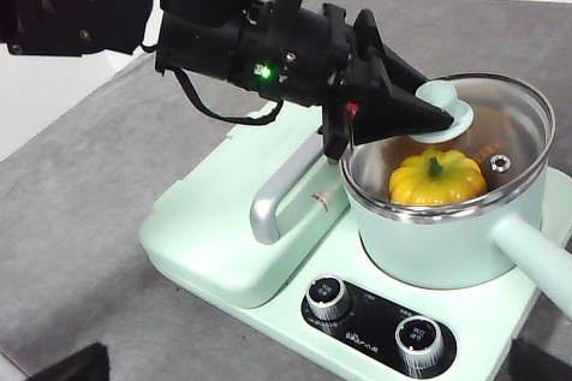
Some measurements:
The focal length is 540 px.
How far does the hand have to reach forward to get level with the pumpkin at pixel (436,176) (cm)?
Only counting the approach direction, the pumpkin at pixel (436,176) is forward of the fingertip plane by 32.5 cm.
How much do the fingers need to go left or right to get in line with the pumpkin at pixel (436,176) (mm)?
To line the gripper up with the pumpkin at pixel (436,176), it needs to move 106 mm right.
